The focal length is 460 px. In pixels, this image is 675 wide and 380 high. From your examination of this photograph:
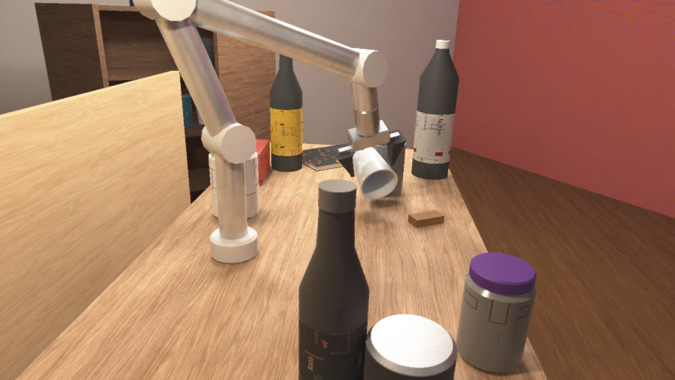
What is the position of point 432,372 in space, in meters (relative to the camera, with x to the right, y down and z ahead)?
(0.071, 0.136, 0.347)

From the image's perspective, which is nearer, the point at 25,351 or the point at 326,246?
the point at 326,246

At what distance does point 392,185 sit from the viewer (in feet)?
2.876

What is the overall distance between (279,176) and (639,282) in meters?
1.843

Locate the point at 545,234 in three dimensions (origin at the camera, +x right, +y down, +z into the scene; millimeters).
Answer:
(1133, 240, 2518)

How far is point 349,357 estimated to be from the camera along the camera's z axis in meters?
0.386

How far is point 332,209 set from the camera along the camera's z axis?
13.86 inches

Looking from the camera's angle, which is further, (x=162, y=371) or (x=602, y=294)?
(x=602, y=294)

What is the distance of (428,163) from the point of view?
1.083 metres

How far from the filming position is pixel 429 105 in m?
1.039

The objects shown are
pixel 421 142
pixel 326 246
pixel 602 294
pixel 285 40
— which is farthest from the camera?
pixel 602 294

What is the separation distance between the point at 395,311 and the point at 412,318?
200 mm

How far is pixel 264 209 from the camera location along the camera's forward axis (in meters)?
0.896

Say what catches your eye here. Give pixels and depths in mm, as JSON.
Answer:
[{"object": "bottle", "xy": [435, 115], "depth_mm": 1042}, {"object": "jar", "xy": [496, 311], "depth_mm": 468}]

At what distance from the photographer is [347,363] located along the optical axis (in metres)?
0.388

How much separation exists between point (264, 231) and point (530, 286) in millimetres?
468

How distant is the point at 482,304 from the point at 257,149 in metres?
0.668

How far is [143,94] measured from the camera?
3.729 feet
